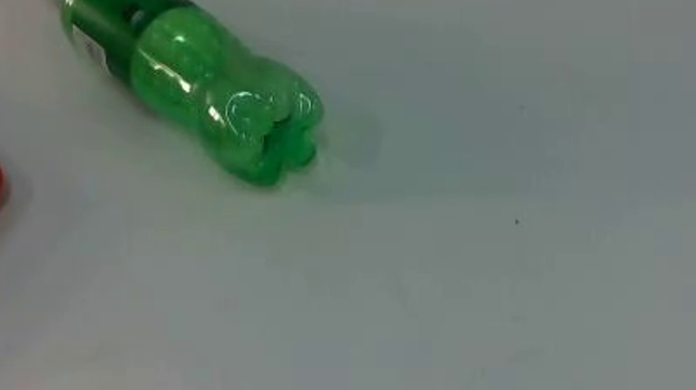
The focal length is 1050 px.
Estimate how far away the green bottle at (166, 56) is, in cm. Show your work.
True size ~ 5.7 cm
Edges: (136, 94), (203, 10)
Size in pixels = sqrt((203 - 136)**2 + (94 - 10)**2) = 107 px
Distance from the camera = focal length * true size / size in pixels = 1050 * 5.7 / 107 = 55.9 cm
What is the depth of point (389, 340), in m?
0.49
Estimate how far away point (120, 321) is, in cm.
50.3
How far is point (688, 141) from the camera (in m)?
0.56
